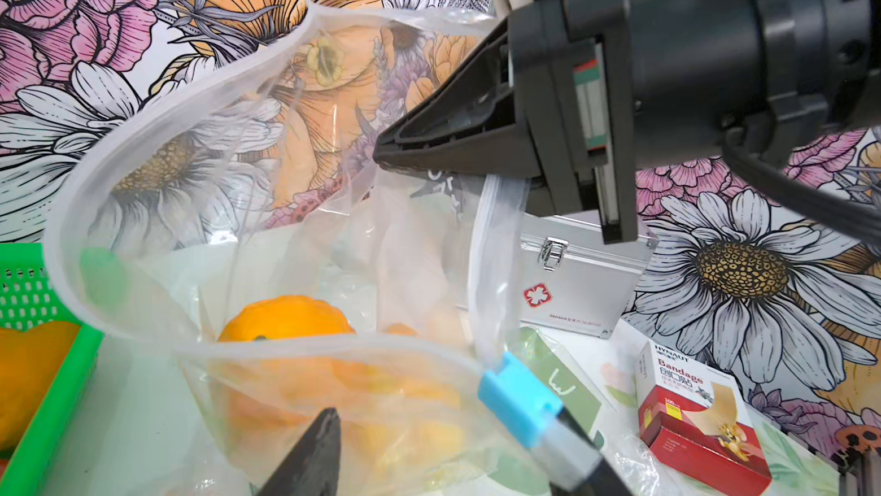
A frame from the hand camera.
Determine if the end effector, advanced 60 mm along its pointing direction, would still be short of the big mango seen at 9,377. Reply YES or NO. YES.
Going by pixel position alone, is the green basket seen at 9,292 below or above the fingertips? Above.
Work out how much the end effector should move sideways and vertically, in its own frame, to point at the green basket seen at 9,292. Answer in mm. left 382, then down 118
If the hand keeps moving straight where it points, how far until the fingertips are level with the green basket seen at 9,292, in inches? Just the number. 8.1
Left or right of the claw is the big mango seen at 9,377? left
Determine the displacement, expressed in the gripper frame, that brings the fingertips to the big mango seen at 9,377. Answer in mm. left 302, then down 124, then forward 124
